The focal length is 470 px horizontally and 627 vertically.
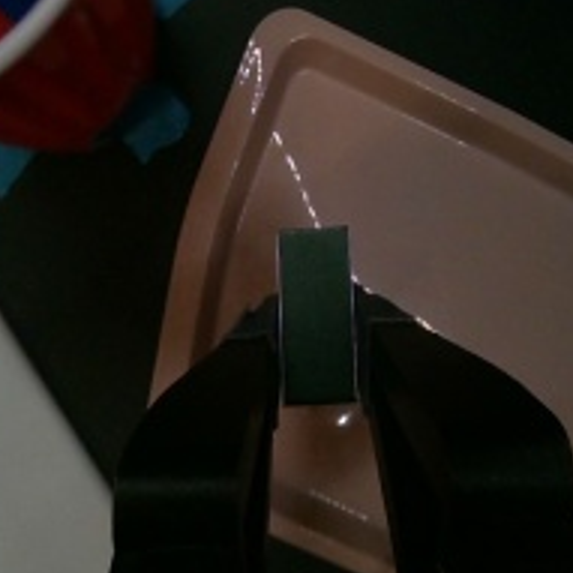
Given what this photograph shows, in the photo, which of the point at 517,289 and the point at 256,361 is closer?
the point at 256,361

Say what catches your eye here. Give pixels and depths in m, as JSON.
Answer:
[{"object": "tray", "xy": [493, 211], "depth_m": 0.190}]

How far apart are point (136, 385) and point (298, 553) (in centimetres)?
8.0

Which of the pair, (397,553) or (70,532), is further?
(70,532)

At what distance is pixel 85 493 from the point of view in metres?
0.178

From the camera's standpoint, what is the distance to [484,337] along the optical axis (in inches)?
7.47

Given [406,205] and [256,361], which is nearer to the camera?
[256,361]

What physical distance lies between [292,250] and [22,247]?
0.117 meters

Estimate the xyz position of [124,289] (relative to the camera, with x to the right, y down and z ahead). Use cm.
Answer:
(-6.2, 0.1, 18.2)

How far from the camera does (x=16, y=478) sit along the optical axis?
17.7 cm

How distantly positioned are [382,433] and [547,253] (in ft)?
0.390

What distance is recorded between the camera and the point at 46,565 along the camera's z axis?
0.583ft

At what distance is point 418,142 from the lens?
18.8cm

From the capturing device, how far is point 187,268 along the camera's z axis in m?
0.175

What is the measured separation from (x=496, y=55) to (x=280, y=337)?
140 mm

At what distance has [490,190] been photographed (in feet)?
0.622

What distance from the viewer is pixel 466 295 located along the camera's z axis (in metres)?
0.190

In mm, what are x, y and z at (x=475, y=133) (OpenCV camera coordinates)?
(76, -46, 186)
